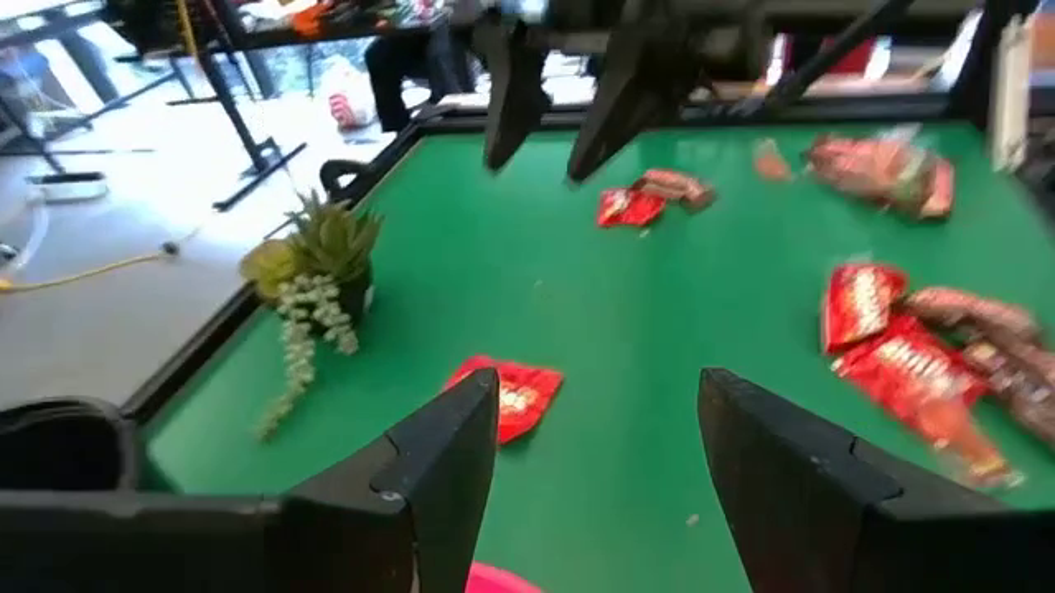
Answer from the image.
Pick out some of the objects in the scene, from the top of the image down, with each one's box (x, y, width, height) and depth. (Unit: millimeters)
1. red snack packet: [597, 189, 69, 38]; 570 mm
2. green potted succulent: [241, 193, 140, 247]; 440 mm
3. red snack packet: [821, 264, 86, 90]; 386 mm
4. red snack packet: [832, 316, 188, 170]; 341 mm
5. brown snack packet: [963, 339, 92, 112]; 325 mm
6. red snack packet: [443, 356, 119, 89]; 399 mm
7. black container: [0, 397, 148, 94]; 286 mm

